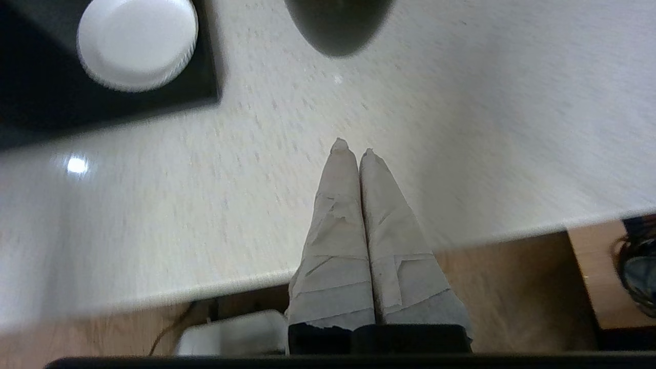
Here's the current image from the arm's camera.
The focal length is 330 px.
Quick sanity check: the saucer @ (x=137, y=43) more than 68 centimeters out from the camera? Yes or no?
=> no
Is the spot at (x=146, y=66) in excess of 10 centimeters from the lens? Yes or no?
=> yes
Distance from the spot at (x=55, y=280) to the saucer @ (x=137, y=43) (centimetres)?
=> 21.0 centimeters
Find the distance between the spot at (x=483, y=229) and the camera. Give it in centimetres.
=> 26.3 centimeters
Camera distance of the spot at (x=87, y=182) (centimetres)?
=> 27.5 centimeters
